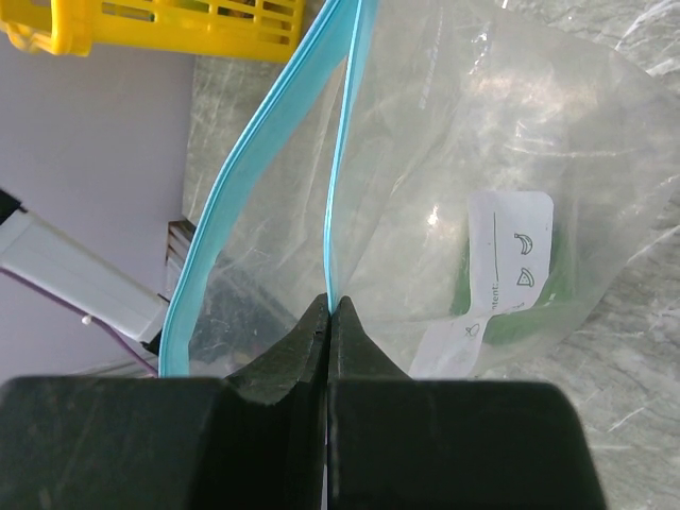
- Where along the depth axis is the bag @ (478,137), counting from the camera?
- Relative to the camera, the bag @ (478,137) sits at a depth of 13.4 inches.
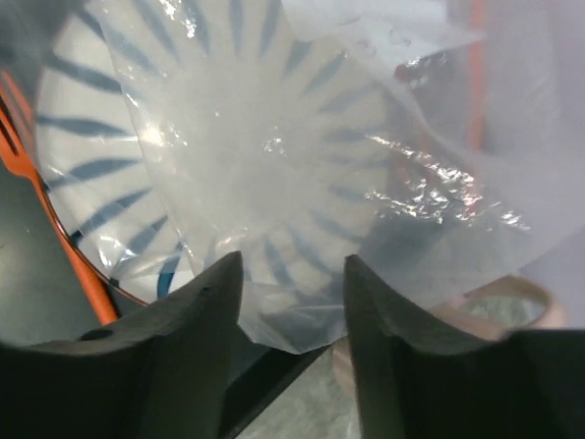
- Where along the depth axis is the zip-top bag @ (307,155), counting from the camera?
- Relative to the camera, the zip-top bag @ (307,155) sits at a depth of 9.9 inches.
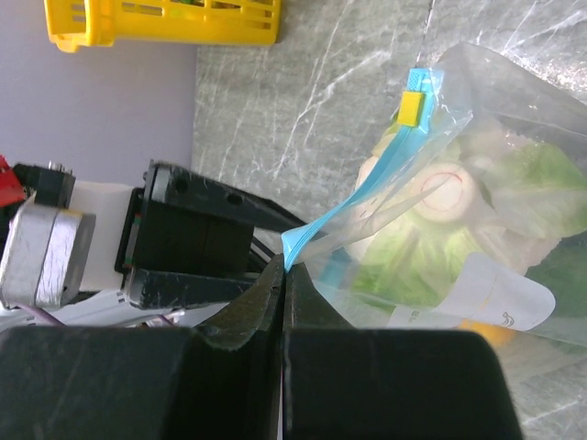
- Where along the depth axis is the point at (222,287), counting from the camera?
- Relative to the camera, the point at (222,287) sits at a depth of 8.4 inches.
